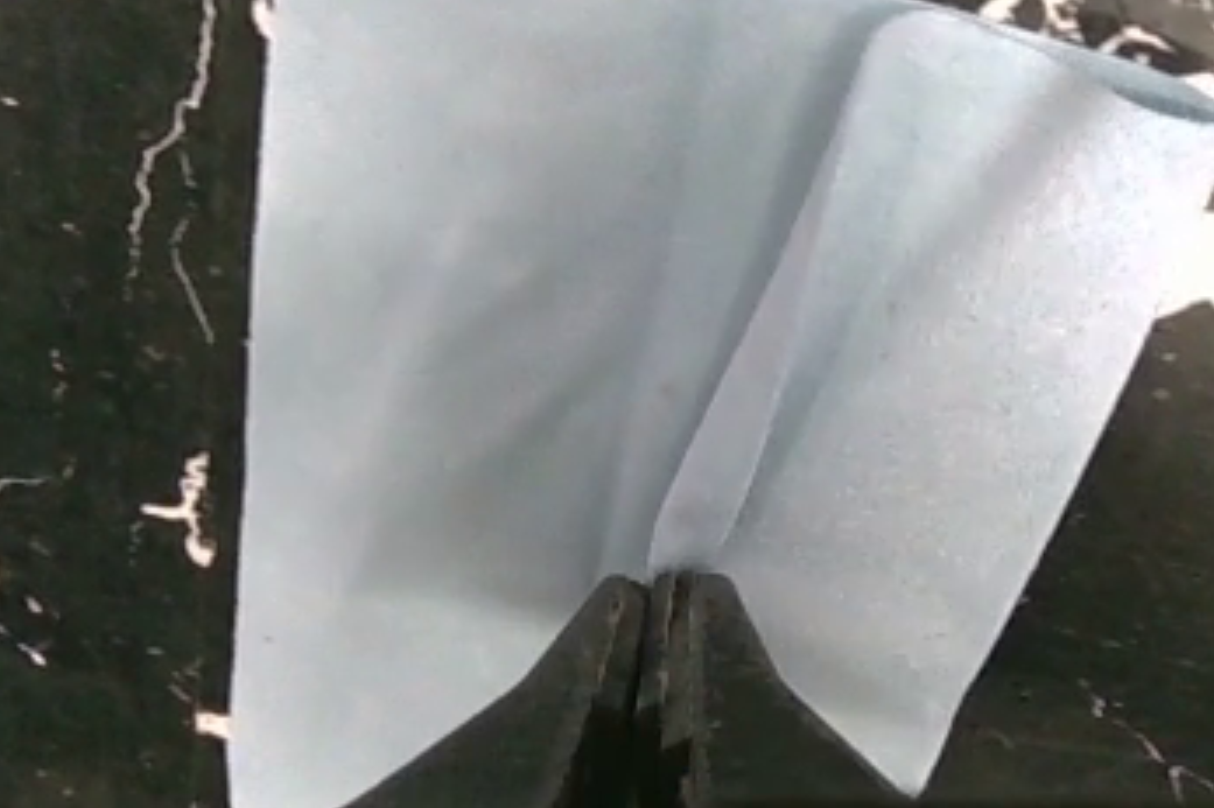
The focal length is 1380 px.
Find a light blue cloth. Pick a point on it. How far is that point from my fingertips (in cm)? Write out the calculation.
Where the fingertips would meet: pixel (651, 598), depth ≈ 14.9 cm
Light blue cloth: pixel (673, 257), depth ≈ 13.6 cm
Forward = object depth - fingertip depth = 13.6 - 14.9 = -1.3 cm
Right of the fingertips ≈ 0.3 cm
Down from the fingertips ≈ -3.5 cm
Distance = √(forward² + right² + down²) = √((-1.3)² + 0.3² + (-3.5)²) = 3.7 cm
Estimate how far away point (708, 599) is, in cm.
13.2
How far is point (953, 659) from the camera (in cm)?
15.8
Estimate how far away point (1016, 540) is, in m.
0.149
